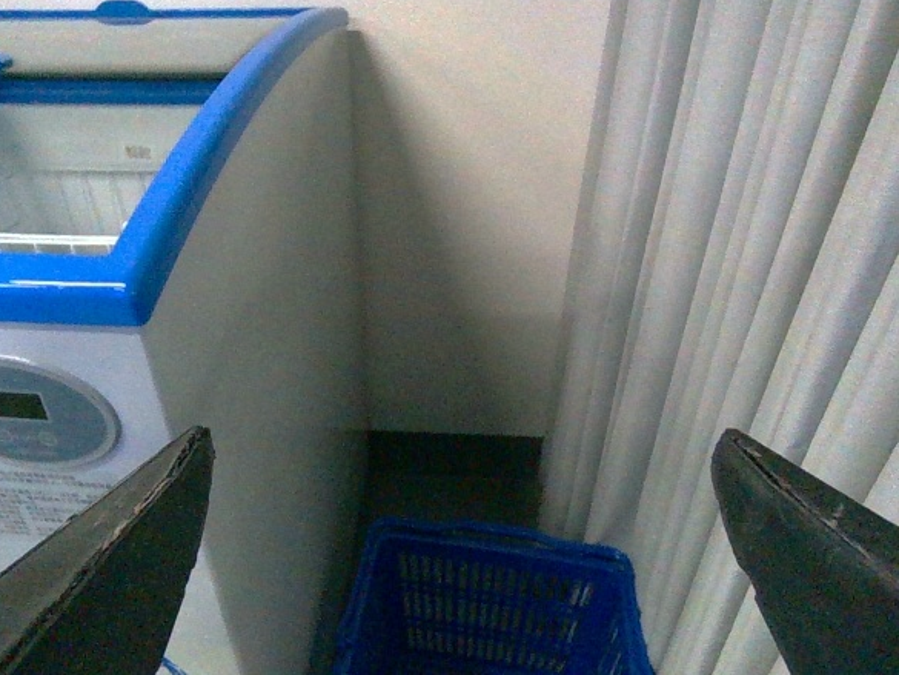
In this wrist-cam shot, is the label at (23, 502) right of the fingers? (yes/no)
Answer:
no
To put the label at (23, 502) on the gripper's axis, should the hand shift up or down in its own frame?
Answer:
down
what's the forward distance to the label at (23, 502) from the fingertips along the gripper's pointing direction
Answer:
0.190 meters
